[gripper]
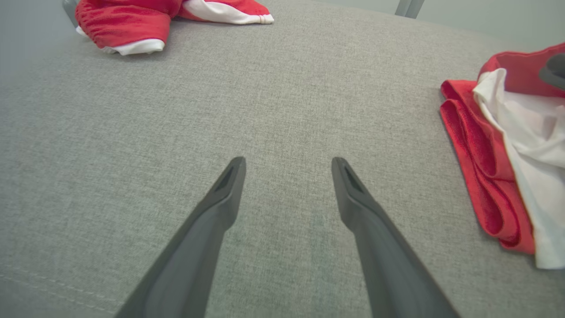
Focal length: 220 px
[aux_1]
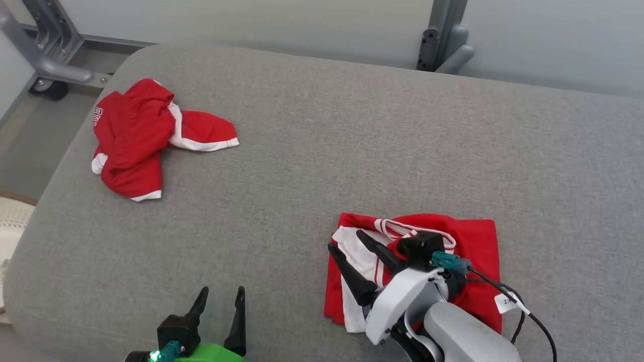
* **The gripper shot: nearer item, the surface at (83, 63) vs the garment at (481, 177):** garment at (481, 177)
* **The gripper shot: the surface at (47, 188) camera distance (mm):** 123
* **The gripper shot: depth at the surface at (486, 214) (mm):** 129
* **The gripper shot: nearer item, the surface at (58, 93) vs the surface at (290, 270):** surface at (290, 270)
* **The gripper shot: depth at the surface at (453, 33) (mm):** 294
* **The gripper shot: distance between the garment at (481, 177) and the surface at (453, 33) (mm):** 267
